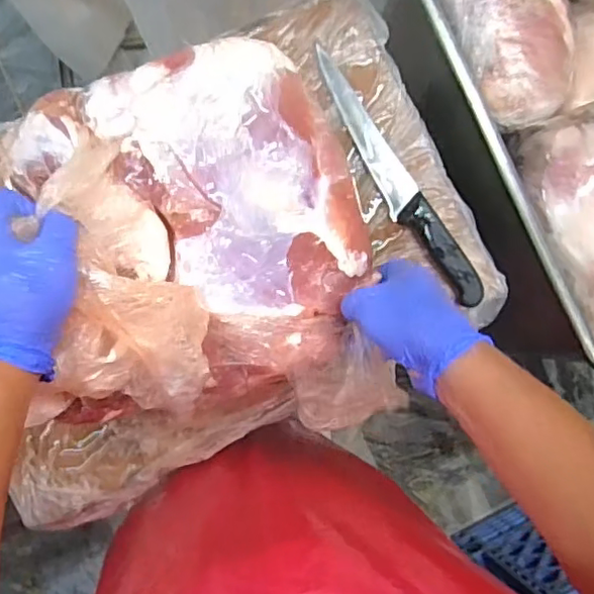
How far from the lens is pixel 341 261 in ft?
1.660

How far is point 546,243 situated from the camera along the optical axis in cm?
77.1

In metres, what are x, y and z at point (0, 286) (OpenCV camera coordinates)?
(-0.201, -0.007, 0.409)

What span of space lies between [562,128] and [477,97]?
13.2 centimetres

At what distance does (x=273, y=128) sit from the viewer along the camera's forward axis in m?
0.503

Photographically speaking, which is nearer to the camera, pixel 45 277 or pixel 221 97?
pixel 45 277

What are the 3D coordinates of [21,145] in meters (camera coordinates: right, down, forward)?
(-0.234, -0.127, 0.516)

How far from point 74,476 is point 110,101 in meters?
0.378

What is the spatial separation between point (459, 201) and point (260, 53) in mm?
294

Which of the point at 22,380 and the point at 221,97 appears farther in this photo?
the point at 221,97

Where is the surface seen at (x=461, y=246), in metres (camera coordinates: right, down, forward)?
(0.182, -0.054, 0.685)

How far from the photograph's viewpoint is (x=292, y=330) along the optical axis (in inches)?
19.87

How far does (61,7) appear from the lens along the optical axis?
1.143 meters

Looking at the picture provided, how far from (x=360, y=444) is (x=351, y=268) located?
3.123 ft

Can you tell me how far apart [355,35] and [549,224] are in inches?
13.18

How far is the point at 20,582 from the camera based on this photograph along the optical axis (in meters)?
1.358

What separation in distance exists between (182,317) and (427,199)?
0.345 metres

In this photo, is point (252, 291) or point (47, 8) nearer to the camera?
point (252, 291)

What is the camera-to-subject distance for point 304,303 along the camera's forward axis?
50.6 centimetres

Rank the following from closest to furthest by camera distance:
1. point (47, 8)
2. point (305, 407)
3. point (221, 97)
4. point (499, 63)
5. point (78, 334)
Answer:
point (78, 334)
point (221, 97)
point (305, 407)
point (499, 63)
point (47, 8)

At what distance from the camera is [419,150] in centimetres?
68.7

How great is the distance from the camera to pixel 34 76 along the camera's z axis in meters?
1.347

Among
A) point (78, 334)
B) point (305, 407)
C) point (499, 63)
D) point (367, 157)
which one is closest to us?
point (78, 334)
